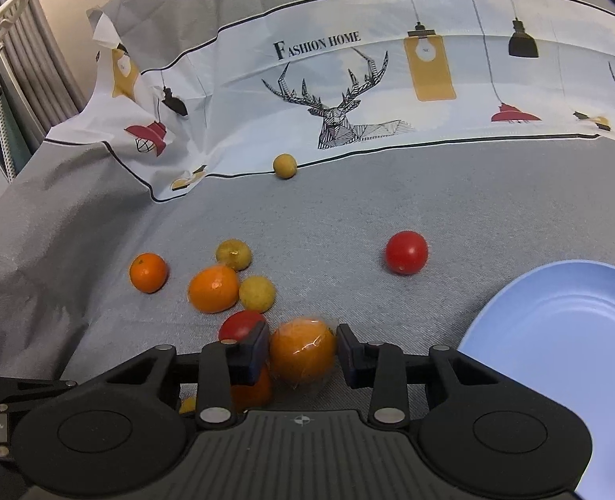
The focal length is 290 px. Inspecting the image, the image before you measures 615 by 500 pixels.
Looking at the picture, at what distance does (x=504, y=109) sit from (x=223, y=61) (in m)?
0.420

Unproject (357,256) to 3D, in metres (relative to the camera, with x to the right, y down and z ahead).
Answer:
(0.039, 0.005, 0.227)

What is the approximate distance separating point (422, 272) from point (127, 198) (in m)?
0.354

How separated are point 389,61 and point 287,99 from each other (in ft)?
0.551

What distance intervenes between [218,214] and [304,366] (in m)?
0.232

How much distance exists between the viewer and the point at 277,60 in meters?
0.378

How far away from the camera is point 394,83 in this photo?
1.228 feet

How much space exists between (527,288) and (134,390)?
7.65 inches

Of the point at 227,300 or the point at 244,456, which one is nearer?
the point at 244,456

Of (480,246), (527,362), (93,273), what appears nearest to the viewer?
(527,362)

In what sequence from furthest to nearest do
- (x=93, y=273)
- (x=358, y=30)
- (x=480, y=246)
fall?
1. (x=358, y=30)
2. (x=93, y=273)
3. (x=480, y=246)

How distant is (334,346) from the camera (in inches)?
5.18

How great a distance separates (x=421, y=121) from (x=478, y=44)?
0.177m

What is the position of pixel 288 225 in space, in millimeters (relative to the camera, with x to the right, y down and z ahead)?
(-17, -23, 272)

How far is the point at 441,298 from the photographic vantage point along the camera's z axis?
181 millimetres

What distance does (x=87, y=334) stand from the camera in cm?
24.3

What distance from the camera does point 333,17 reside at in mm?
328

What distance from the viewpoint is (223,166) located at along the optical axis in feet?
1.213

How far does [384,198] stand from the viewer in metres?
0.261

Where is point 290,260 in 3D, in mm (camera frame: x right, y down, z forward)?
(-14, 9, 243)

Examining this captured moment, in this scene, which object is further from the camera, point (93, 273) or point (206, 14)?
point (206, 14)

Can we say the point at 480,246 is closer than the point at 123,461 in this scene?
No

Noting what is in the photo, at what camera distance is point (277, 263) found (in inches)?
9.63
